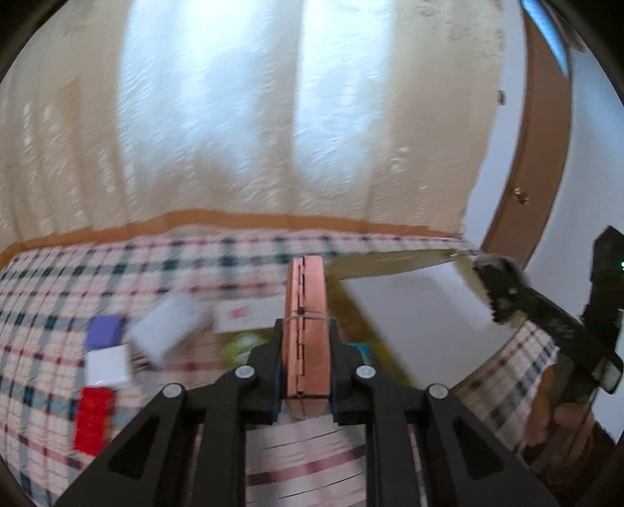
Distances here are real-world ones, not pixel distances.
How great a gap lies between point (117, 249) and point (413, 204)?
570mm

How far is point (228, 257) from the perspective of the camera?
0.34 meters

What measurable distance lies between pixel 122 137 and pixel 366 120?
36.8 cm

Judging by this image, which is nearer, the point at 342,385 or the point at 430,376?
the point at 342,385

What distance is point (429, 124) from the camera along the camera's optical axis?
34.2 cm

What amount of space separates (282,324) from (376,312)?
202 mm

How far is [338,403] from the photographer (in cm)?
6.8

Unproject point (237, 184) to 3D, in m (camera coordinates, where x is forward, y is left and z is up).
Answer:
(0.348, 0.106, 0.130)

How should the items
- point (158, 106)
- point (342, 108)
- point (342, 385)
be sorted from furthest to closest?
1. point (342, 108)
2. point (158, 106)
3. point (342, 385)

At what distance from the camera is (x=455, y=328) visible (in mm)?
277

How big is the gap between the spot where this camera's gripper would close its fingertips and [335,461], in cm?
11.9

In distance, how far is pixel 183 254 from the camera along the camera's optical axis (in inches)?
12.73

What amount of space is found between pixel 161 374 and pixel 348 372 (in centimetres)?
18.4

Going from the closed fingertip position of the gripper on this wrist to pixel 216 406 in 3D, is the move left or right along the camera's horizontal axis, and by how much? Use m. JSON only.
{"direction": "left", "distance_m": 0.026}

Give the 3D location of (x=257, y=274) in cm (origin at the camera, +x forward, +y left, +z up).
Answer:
(31.8, 6.4, -1.0)

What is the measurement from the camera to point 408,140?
0.37 metres

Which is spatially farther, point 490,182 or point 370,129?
point 490,182

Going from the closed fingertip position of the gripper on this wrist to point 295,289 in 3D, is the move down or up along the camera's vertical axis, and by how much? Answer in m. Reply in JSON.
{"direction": "up", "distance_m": 0.024}

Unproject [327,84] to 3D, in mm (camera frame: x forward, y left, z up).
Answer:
(276, -34, 271)

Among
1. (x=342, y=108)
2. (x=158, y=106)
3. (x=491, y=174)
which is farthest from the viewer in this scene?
(x=491, y=174)

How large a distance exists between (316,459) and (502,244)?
1.11 m

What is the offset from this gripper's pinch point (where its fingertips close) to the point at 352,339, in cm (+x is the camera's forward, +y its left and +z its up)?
(9.7, -4.8, -3.7)

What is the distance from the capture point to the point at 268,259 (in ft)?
1.14

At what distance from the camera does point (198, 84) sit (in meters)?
0.25

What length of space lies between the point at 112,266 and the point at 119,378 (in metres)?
0.21

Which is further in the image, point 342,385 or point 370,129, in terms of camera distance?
point 370,129

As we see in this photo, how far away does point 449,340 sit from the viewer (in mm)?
257
